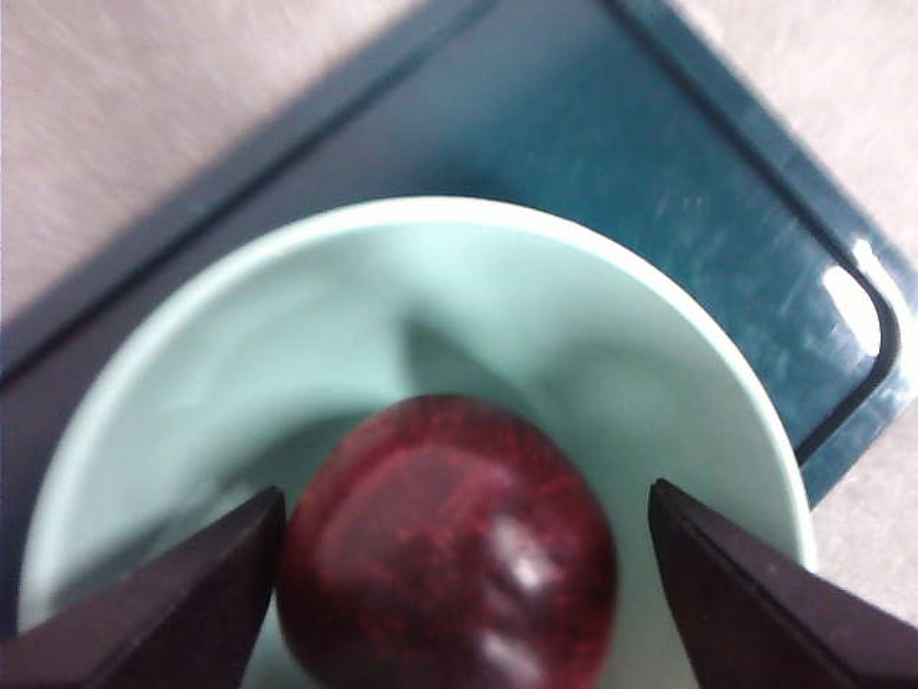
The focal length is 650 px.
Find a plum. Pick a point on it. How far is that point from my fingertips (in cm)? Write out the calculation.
Where the fingertips would meet: pixel (475, 502), depth ≈ 12.3 cm
Plum: pixel (448, 549), depth ≈ 9.6 cm
Ahead = object depth - fingertip depth = 9.6 - 12.3 = -2.7 cm
Right of the fingertips ≈ -0.4 cm
Down from the fingertips ≈ 0.0 cm
Distance = √(ahead² + right² + down²) = √((-2.7)² + (-0.4)² + 0.0²) = 2.7 cm
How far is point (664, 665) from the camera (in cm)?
12.2
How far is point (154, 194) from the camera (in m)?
0.165
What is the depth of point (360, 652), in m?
0.095
